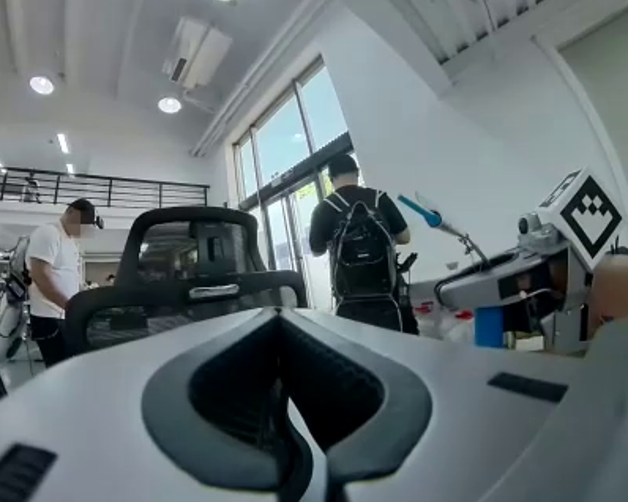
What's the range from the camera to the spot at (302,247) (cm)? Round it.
424 centimeters

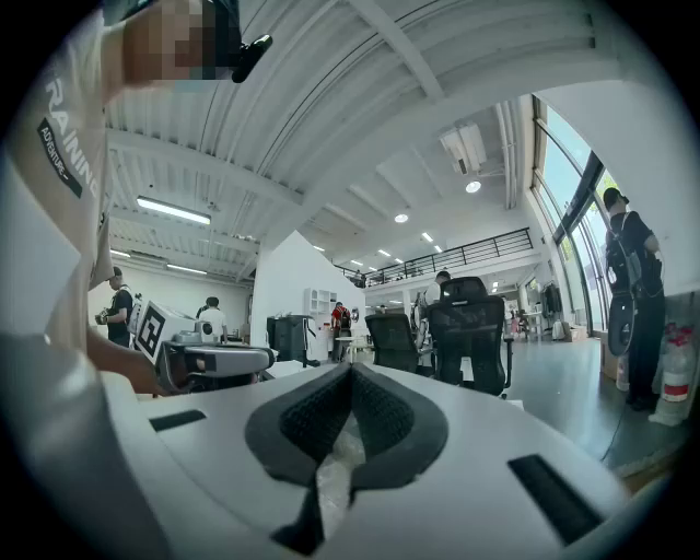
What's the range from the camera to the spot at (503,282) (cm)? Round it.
537 centimeters

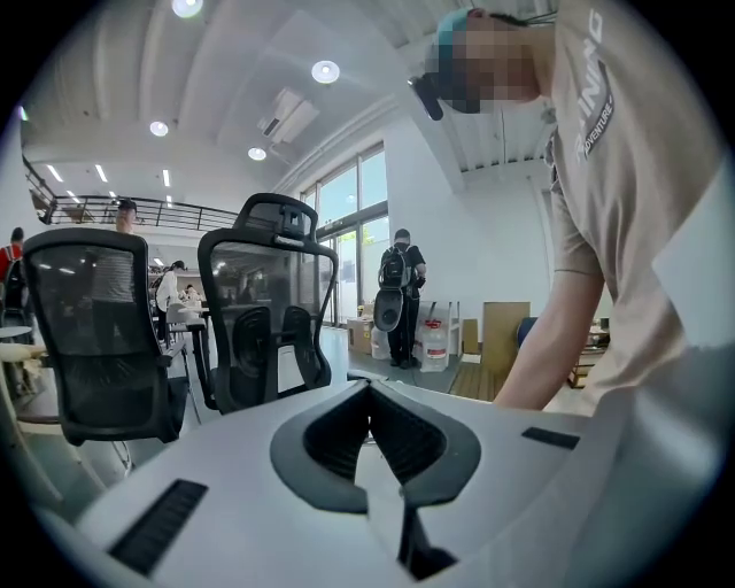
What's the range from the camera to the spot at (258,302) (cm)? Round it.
54 centimeters

